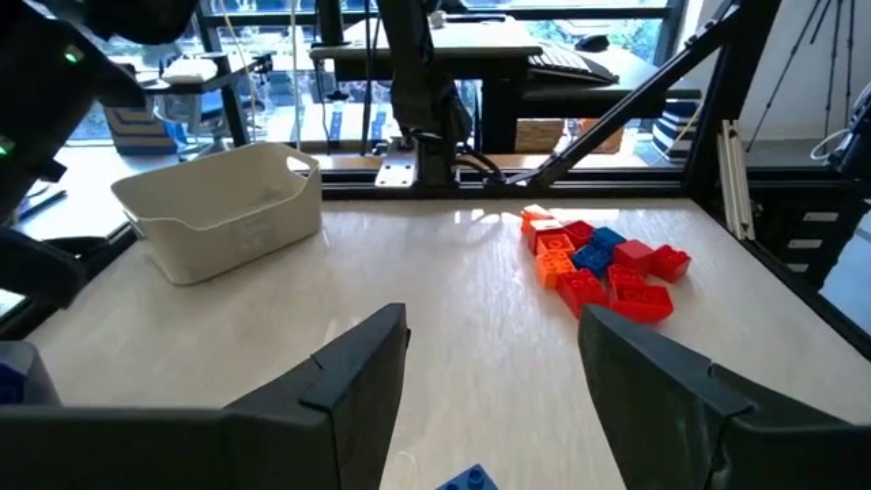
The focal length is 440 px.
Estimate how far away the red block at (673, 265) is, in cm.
45.3
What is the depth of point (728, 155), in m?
0.537
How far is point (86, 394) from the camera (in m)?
0.332
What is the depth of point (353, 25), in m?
0.923
